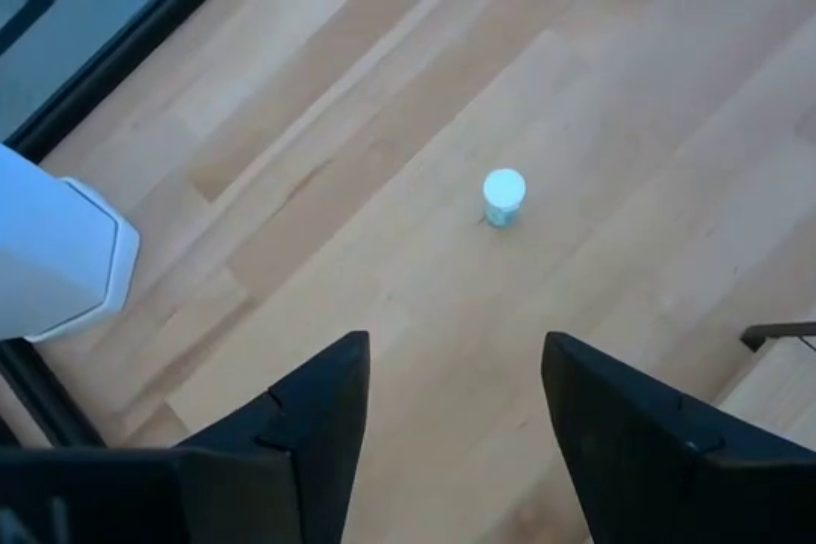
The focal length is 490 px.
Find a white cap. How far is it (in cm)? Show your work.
Location: (505, 188)
Endpoints: (484, 190), (525, 190)
Span in pixels = 525 - 484 = 41 px
Physical span ≈ 2.6 cm
Distance = focal length · physical span / span in pixels = 490 · 2.6 / 41 = 31.1 cm
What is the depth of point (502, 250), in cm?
37.1
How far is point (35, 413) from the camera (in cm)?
37.9
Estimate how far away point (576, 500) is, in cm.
34.0
